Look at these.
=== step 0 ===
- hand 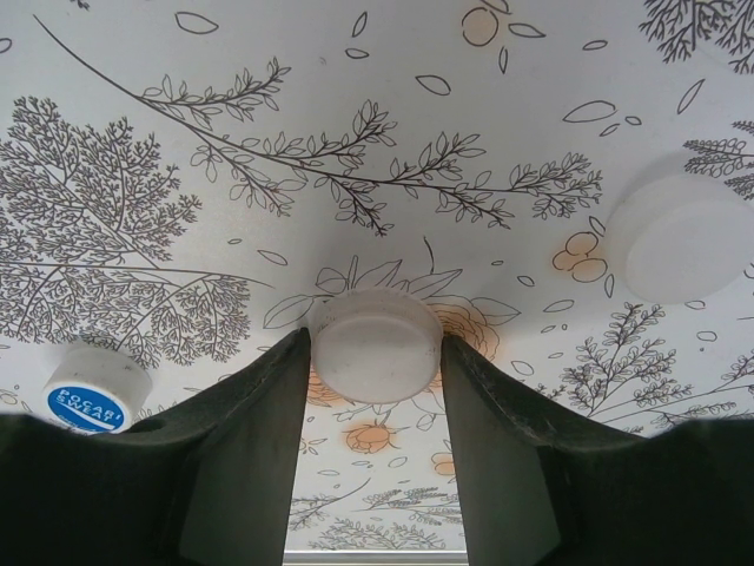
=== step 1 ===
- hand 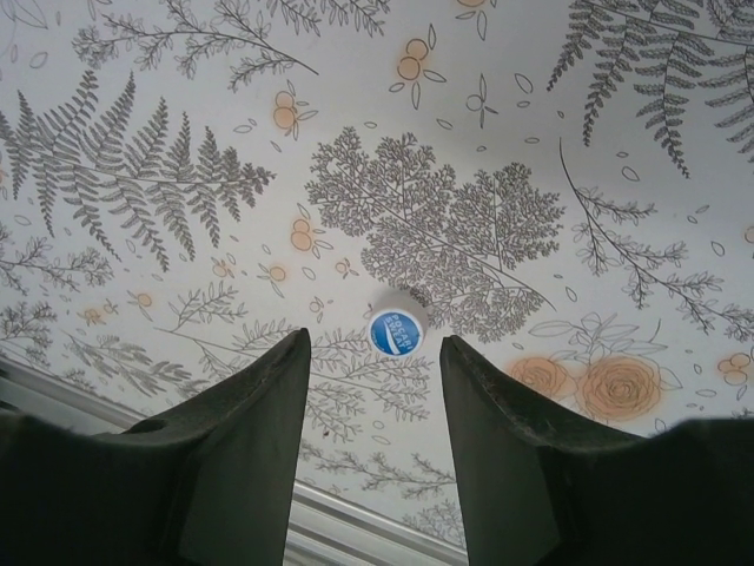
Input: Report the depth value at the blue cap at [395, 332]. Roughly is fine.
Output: 231 mm
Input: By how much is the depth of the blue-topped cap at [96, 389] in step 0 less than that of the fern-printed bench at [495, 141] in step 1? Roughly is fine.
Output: 54 mm
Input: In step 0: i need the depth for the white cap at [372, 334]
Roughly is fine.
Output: 132 mm
